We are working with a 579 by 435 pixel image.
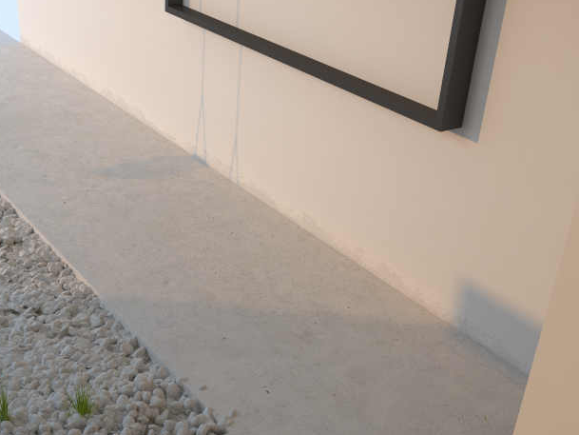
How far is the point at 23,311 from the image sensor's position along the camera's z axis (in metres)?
3.15

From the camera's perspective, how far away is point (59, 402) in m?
2.62

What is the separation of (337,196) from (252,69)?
2.58 feet

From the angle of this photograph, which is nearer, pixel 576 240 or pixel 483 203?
pixel 576 240

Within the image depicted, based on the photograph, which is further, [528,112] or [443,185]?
[443,185]

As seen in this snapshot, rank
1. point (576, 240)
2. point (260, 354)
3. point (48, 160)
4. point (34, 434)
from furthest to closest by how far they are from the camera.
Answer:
point (48, 160) → point (260, 354) → point (34, 434) → point (576, 240)

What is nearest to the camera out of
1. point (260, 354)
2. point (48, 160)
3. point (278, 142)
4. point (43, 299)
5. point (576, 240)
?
point (576, 240)

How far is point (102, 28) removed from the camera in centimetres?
523

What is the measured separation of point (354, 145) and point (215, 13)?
1.11 metres

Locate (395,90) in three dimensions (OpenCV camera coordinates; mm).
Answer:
(398, -473, 3230)

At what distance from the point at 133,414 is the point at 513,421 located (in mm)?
1235

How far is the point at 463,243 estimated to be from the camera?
3.13 metres

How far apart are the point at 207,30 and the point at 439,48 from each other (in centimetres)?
158

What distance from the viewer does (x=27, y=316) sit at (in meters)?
3.11

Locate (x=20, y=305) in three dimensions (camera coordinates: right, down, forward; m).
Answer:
(-1.03, 0.34, 3.16)

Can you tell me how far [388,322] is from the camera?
3242mm

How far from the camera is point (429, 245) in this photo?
3.27 meters

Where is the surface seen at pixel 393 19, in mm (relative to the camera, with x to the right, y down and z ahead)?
(378, -724, 3172)

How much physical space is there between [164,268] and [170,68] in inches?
61.2

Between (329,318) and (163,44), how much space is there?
2125 mm

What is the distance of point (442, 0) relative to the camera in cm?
297

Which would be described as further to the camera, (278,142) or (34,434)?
(278,142)

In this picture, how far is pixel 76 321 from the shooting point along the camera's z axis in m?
3.11
